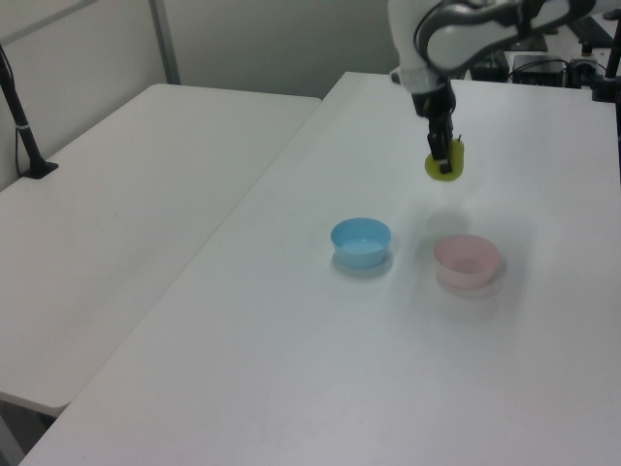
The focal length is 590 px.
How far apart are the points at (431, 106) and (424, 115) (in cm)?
2.4
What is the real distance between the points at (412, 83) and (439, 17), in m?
0.174
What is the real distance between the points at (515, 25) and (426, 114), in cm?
26.3
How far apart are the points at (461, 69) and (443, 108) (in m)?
0.157
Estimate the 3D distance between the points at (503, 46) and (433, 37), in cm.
10.6
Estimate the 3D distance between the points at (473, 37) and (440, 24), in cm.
5.6
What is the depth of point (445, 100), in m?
1.093
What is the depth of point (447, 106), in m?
1.100
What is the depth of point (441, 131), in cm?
111.9
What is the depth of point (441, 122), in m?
1.120
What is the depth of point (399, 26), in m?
1.021
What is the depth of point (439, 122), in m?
1.112
